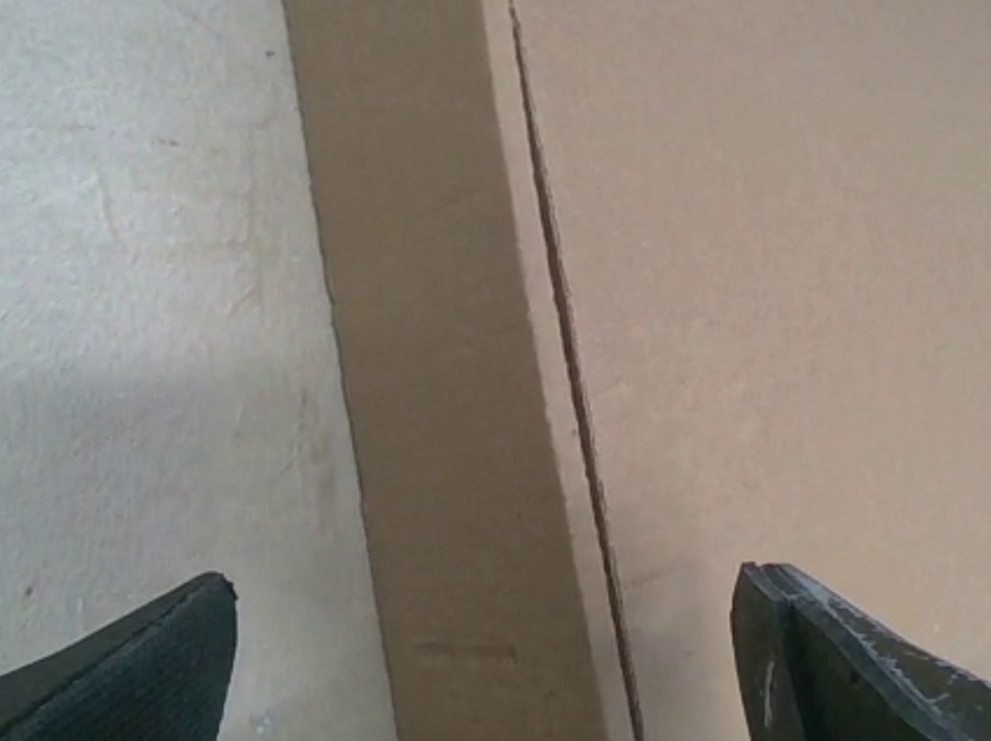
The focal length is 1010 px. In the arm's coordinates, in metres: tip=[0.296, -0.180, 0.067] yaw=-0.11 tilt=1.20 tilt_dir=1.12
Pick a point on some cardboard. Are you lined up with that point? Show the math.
Cardboard: pixel (698, 124)
Spot straight below the gripper: (315, 598)
Offset right in the image ~ 0.039 m
Offset up in the image ~ 0.086 m
Image right, in the arm's axes = (cos(yaw), sin(yaw)) = (cos(-0.11), sin(-0.11)) = (0.994, -0.110)
Image up, in the arm's axes = (-sin(yaw), cos(yaw)) = (0.110, 0.994)
Move = offset right * image right + offset up * image up = 0.039 * (0.994, -0.110) + 0.086 * (0.110, 0.994) = (0.048, 0.081) m
New position = tip + move = (0.296, -0.180) + (0.048, 0.081) = (0.344, -0.099) m
Length of the move = sqrt(0.048**2 + 0.081**2) = 0.094 m
Lined up (within 0.02 m)? 0.094 >= 0.02, so no
